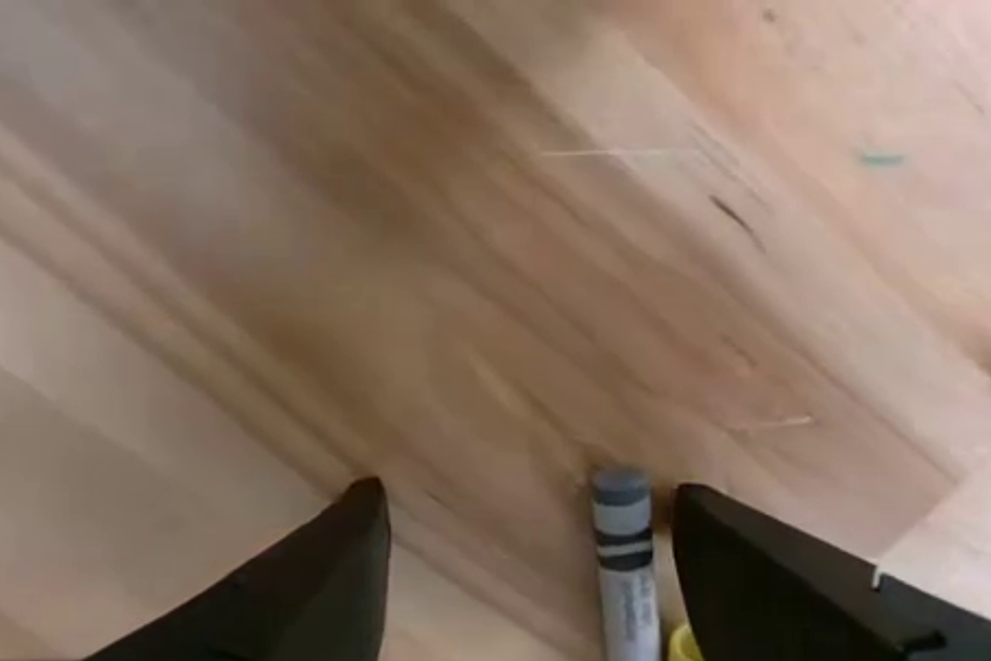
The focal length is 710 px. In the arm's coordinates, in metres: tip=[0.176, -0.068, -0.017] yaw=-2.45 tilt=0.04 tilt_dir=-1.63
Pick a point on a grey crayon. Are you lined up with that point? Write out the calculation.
Grey crayon: pixel (627, 622)
Going straight down, the gripper lands at: (542, 512)
Gap right in the picture ≈ 0.014 m
Gap up in the picture ≈ -0.016 m
Picture right, in the arm's axes = (cos(yaw), sin(yaw)) = (cos(-2.45), sin(-2.45)) = (-0.770, -0.638)
Picture up, in the arm's axes = (-sin(yaw), cos(yaw)) = (0.638, -0.770)
Move = gap right × picture right + gap up × picture up = 0.014 × (-0.770, -0.638) + (-0.016) × (0.638, -0.770) = (-0.021, 0.003) m
Goal = tip + move = (0.176, -0.068) + (-0.021, 0.003) = (0.155, -0.065) m
Distance to move = √((-0.021)² + 0.003²) = 0.021 m
Lined up (within 0.02 m)? 0.021 ≥ 0.02, so no
